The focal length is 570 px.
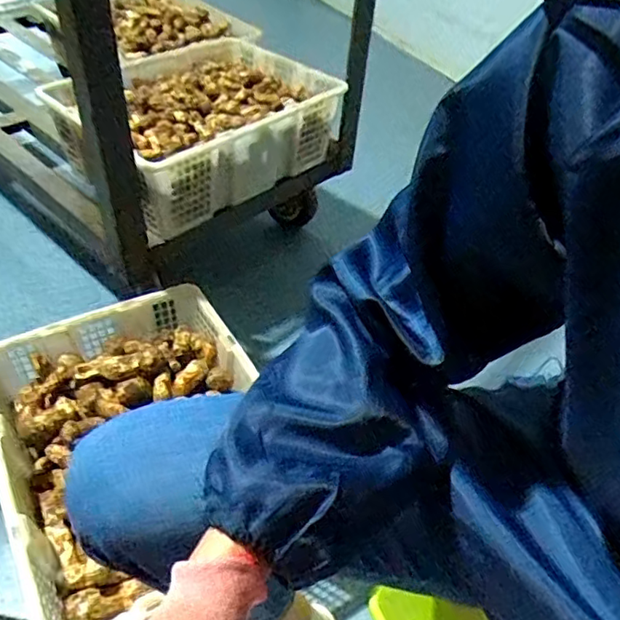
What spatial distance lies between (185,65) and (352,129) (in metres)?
0.363

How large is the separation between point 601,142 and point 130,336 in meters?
0.838

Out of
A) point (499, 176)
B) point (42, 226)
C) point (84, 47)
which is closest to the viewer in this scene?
point (499, 176)

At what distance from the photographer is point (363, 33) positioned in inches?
41.31

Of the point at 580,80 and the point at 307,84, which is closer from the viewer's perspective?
the point at 580,80

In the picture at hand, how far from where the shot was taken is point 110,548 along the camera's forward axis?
0.363 m

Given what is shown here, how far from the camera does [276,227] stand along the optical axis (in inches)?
47.23

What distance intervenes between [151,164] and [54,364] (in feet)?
1.128

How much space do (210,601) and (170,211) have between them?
0.736 m

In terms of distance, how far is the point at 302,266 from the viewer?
1326mm

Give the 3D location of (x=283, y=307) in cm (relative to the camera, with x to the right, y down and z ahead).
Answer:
(-6.2, -0.6, 133.4)

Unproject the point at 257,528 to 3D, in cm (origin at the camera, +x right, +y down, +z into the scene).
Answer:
(-2.7, 11.3, 29.6)

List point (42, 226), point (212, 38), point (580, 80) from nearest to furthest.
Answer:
point (580, 80), point (212, 38), point (42, 226)

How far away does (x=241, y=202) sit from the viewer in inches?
41.52

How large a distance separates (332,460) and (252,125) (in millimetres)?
742

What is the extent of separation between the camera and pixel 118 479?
357mm

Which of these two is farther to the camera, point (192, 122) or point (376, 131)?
point (376, 131)

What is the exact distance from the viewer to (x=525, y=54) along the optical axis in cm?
24.7

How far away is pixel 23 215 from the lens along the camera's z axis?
1.360 m

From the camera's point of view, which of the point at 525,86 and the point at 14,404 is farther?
the point at 14,404

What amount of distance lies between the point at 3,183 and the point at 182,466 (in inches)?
48.59

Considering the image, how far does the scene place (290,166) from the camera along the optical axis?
43.50 inches

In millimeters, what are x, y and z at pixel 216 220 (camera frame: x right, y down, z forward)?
(-169, -161, 1032)
